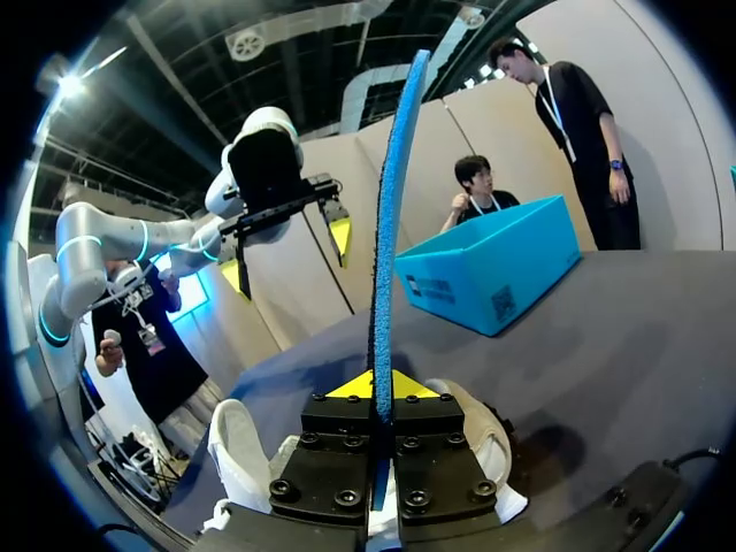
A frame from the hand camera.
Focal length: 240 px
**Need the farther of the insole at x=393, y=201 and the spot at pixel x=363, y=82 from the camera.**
the spot at pixel x=363, y=82

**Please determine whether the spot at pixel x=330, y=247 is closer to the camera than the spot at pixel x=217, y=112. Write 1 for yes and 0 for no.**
1

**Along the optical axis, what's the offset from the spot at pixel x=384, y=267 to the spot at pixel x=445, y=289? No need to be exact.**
0.3 m

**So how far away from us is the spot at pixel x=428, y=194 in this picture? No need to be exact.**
1.8 m

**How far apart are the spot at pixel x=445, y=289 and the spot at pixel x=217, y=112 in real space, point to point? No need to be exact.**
5.4 m

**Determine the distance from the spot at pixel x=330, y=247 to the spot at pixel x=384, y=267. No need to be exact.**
1.5 m

